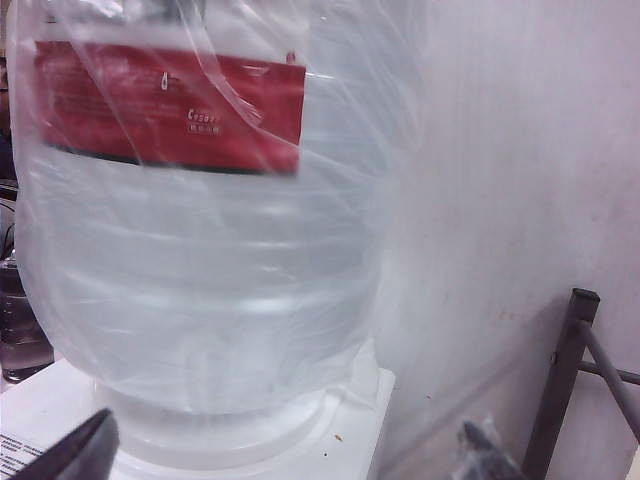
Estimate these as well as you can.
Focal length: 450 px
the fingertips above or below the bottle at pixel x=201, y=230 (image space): Below.
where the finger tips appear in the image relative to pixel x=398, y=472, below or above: Above.
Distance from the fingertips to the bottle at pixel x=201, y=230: 0.158 m.
